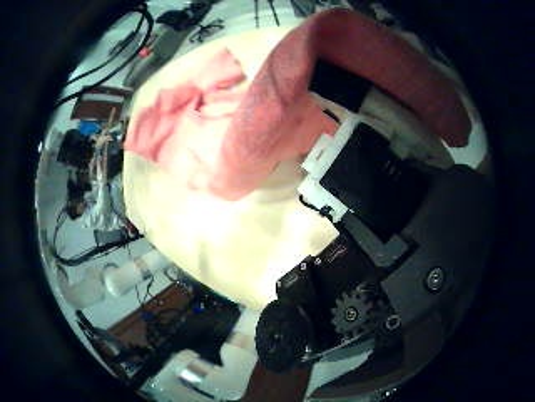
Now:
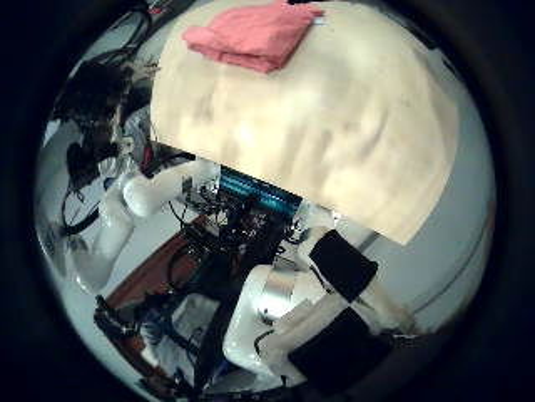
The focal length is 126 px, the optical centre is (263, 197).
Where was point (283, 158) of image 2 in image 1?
[208, 269]
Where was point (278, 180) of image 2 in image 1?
[210, 284]
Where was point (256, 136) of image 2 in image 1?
[186, 247]
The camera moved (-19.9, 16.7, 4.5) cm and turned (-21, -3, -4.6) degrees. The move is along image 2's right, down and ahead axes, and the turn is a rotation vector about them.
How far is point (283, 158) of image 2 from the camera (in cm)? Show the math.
Match in image 1: (208, 269)
Lens distortion: too large to triangulate
Depth by eye ≈ 31.9 cm
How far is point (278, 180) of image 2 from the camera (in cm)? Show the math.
Match in image 1: (210, 284)
Lens distortion: too large to triangulate
Depth by eye ≈ 35.1 cm
